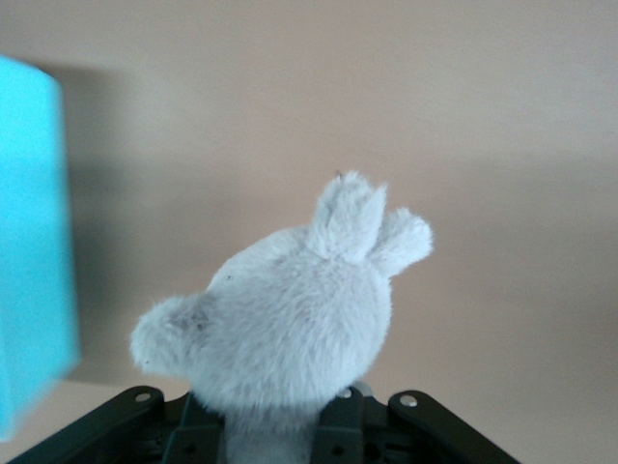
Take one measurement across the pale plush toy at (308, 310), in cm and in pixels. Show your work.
Physical span ≈ 9.1 cm
Opposite edges: (206, 406), (412, 214)
Apparent span = √((412 − 206)² + (406 − 214)²) = 282 px
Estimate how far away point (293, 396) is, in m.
0.101
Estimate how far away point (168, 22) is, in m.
0.318
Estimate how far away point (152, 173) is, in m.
0.352
